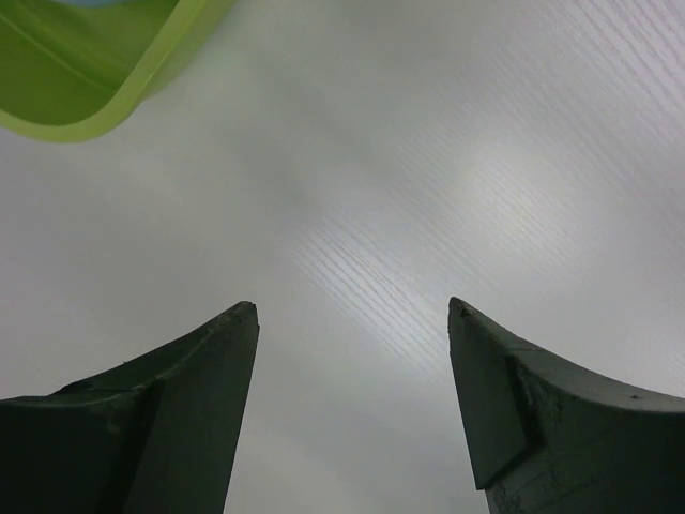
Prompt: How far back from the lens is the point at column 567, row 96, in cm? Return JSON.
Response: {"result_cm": 22.3}

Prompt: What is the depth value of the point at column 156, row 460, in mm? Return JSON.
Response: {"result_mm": 75}

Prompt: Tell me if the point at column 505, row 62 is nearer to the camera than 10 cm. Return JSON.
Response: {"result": false}

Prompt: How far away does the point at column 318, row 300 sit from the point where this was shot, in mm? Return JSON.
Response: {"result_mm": 295}

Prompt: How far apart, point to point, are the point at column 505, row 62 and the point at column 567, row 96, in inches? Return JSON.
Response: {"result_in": 1.5}

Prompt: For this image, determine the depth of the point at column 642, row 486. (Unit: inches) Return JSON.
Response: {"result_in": 2.1}

